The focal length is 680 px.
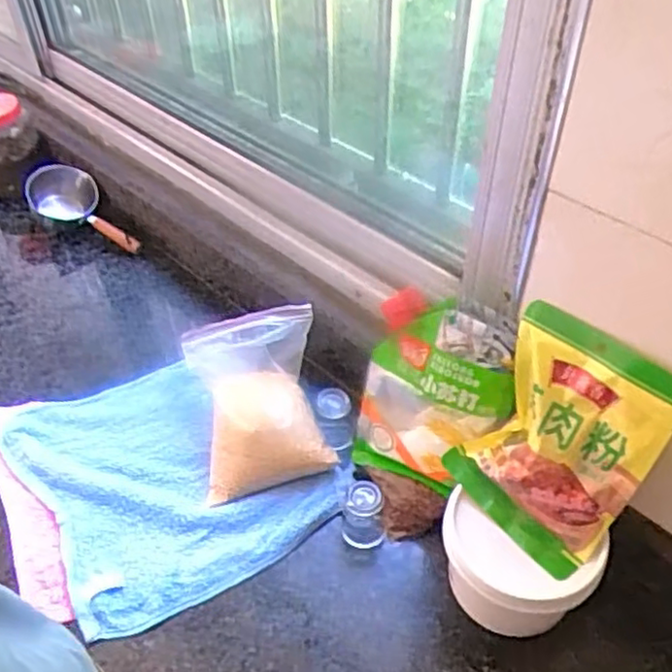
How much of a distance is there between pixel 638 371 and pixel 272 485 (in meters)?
0.353

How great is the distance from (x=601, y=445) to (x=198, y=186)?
60.4 centimetres

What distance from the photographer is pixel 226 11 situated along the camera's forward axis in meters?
1.145

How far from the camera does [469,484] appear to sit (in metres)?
0.584

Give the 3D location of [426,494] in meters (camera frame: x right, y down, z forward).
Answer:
(0.086, 0.150, 0.647)

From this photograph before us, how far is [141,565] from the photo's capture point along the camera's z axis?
0.631 m

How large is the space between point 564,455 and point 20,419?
0.566 metres

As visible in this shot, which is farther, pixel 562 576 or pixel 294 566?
pixel 294 566

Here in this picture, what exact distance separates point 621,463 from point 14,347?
2.288 ft

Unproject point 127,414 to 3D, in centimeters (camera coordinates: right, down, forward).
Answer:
(-22.8, 8.5, 74.9)

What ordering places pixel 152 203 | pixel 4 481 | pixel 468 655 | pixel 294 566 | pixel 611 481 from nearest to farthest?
pixel 611 481
pixel 468 655
pixel 294 566
pixel 4 481
pixel 152 203

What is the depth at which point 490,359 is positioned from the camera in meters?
0.568

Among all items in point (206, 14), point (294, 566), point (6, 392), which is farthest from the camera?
point (206, 14)

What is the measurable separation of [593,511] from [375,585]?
0.697 feet

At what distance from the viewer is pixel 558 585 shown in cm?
52.2

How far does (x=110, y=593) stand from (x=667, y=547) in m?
0.483

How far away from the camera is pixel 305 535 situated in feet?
2.151

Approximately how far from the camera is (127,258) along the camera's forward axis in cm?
95.7

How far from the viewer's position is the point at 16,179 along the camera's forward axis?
1055 mm

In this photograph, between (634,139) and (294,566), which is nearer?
(294,566)

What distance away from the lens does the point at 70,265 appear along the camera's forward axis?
0.978m

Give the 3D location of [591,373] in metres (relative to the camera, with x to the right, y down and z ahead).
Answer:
(0.191, 0.028, 0.512)

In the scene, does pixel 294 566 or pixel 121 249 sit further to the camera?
pixel 121 249
